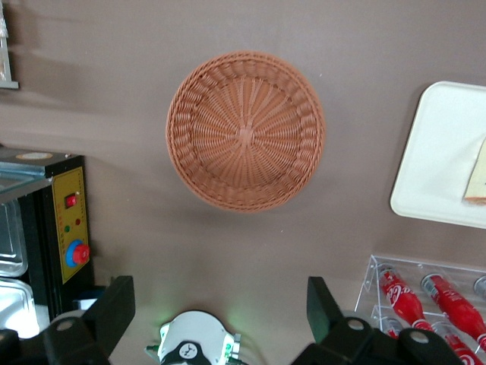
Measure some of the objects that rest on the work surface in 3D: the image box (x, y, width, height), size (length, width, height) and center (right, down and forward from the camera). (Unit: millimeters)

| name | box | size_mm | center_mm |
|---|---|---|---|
| round wicker basket | [166, 51, 159, 161] | [285, 285, 55] | [5, -91, 572] |

